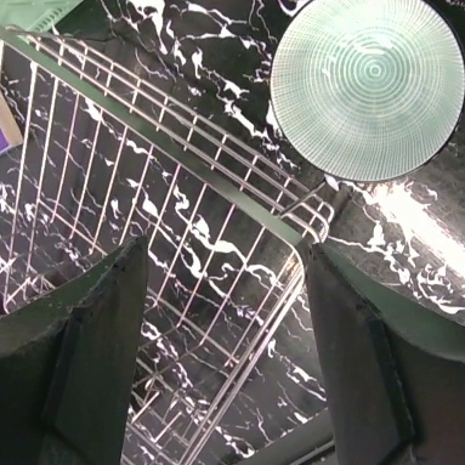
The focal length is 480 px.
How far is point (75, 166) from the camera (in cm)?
50.8
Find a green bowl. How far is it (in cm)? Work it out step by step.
Pixel: (369, 80)
Edge pixels: (275, 51), (461, 113)
Span in pixels = √((461 - 275)² + (113 - 51)²) = 196 px
Real span ≈ 10.9 cm
Depth = focal length × real span / span in pixels = 480 × 10.9 / 196 = 26.7 cm
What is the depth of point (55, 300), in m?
0.095
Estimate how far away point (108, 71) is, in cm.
42.8
